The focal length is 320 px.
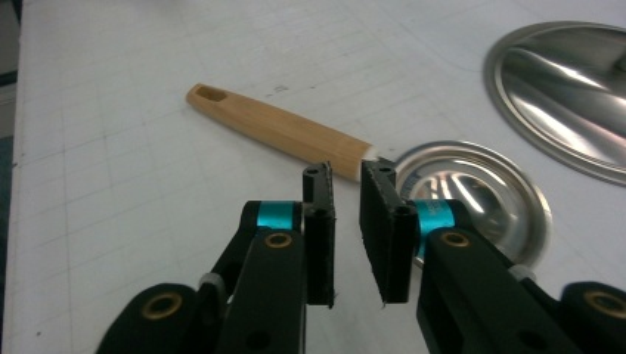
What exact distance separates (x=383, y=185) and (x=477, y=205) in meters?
0.09

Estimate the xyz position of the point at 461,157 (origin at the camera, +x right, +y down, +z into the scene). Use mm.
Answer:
(77, -10, 165)

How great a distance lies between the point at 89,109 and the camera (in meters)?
0.21

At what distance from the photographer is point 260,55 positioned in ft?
0.76

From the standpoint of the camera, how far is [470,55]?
0.22 metres

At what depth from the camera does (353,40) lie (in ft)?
0.77

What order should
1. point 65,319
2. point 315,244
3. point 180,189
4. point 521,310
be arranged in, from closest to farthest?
1. point 521,310
2. point 315,244
3. point 65,319
4. point 180,189

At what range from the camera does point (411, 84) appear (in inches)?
8.13

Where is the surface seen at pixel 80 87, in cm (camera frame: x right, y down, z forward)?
(-15.9, -6.1, 21.8)

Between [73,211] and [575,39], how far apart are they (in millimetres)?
325

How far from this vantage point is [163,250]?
0.489 feet

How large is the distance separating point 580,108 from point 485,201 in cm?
9.1

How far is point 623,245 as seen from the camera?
0.14 metres

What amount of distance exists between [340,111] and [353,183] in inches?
2.09

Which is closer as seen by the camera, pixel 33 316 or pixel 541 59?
pixel 33 316

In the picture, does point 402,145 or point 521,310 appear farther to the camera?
point 402,145

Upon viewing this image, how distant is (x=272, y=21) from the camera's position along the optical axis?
9.99 inches
